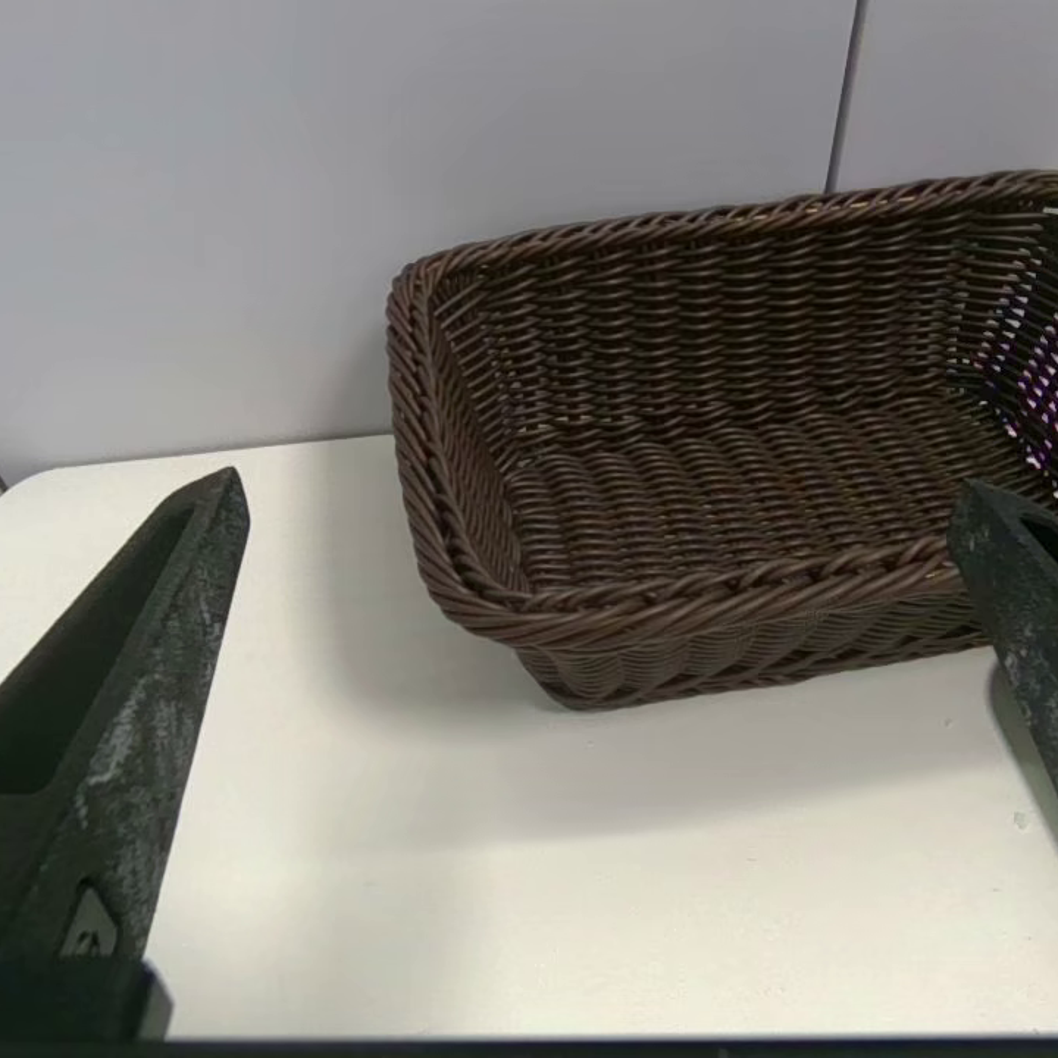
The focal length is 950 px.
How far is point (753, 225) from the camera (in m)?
0.382
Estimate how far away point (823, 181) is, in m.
0.393
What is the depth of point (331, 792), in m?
0.337
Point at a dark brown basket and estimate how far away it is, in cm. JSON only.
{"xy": [760, 588], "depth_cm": 25.8}
